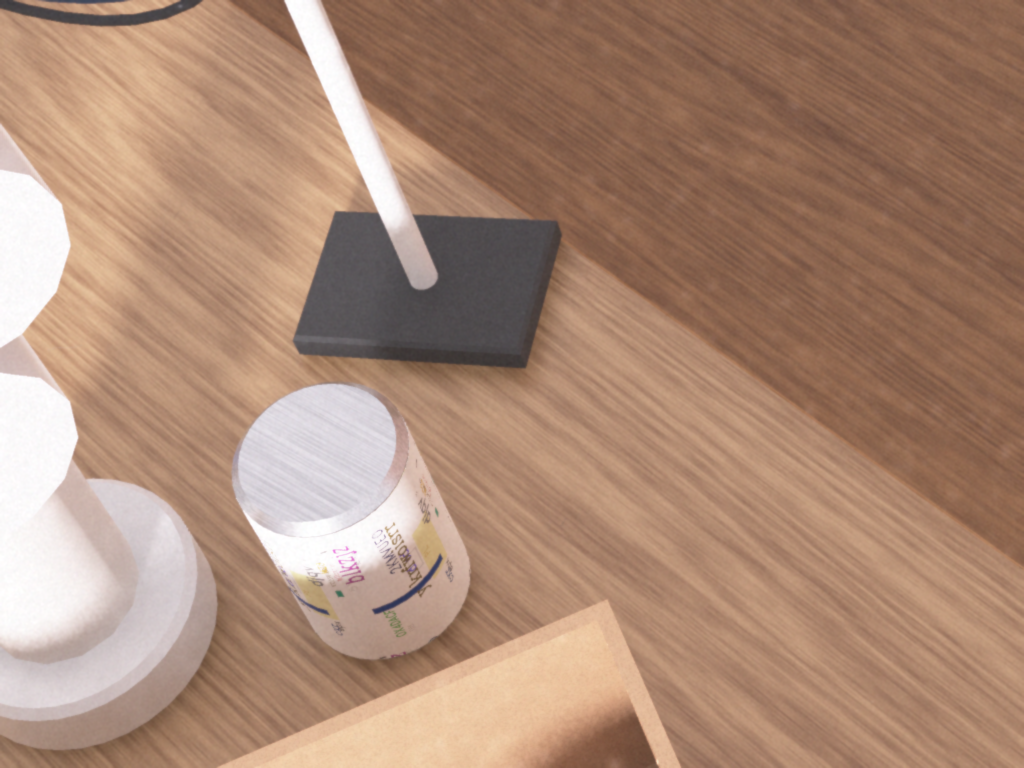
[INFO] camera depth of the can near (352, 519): 1.06 m
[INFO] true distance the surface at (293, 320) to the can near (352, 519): 0.22 m
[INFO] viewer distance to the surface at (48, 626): 1.12 m
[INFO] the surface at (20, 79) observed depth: 1.40 m
